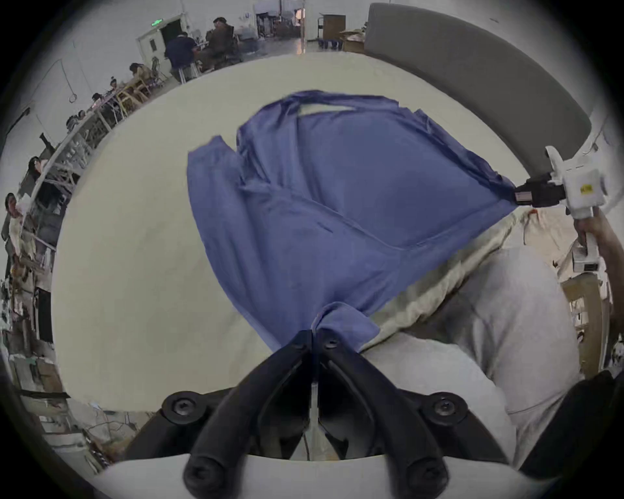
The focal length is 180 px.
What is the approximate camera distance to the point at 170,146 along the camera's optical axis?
0.338 metres

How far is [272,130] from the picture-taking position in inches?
12.87

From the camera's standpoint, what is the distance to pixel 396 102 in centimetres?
41.9

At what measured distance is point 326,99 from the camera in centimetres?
38.8

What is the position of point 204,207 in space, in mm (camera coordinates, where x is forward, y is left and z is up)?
(267, 177, 71)

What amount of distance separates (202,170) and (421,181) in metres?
0.419

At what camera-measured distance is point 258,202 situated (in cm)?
26.9

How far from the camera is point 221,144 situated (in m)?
0.323

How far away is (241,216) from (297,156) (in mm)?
145

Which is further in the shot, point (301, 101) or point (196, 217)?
point (301, 101)

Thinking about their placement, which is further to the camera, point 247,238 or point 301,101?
point 301,101

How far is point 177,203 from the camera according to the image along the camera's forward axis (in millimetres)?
266

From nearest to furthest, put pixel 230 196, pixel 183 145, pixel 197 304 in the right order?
pixel 197 304, pixel 230 196, pixel 183 145

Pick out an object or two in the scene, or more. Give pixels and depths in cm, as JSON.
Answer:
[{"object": "shirt", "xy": [331, 202], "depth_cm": 27.1}]

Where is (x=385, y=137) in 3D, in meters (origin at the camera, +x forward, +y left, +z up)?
(0.335, -0.159, 0.244)

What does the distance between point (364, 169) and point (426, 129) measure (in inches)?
11.04

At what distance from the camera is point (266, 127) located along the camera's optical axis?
33.1 cm

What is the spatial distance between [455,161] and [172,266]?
62.1 cm
